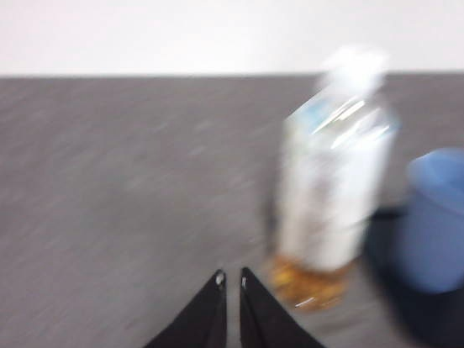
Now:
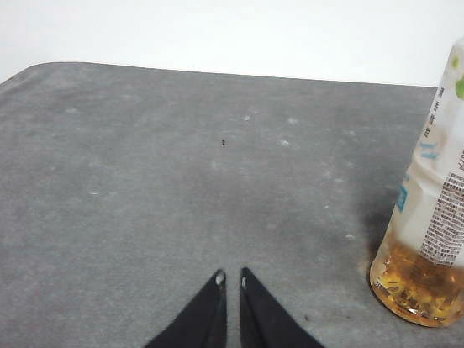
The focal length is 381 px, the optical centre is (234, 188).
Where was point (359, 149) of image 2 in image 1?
[261, 150]
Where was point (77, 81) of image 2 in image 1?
out of view
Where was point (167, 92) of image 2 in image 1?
[78, 106]
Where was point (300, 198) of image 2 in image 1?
[213, 208]
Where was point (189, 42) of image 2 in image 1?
[93, 49]
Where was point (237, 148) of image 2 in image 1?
[153, 162]
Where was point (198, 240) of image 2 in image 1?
[126, 263]
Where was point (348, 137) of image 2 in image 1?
[252, 138]
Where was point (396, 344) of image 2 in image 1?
hidden
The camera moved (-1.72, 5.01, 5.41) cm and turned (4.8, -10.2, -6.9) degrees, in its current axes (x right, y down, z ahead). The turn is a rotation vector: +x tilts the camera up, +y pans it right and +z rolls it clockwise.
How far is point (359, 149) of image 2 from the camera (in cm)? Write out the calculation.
Same point in image 1: (261, 150)
Lens distortion: small
Without the rotation = (261, 150) rotated by (-4.8, 10.2, 6.9) degrees = (333, 189)
Disparity in y = 189 - 149 = 40 px
Pixels from centre = 189 - 188 = 1 px
Depth = (focal length × move down - pixels from centre × move ahead) / disparity = (381 × 5.01 - 1 × 5.41) / 40 = (1908.81 - 5.41) / 40 = 1903.4 / 40 = 47.6 cm
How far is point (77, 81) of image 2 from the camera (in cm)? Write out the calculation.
Same point in image 1: out of view, so can't triangulate
Depth by eye ≈ 63.1 cm
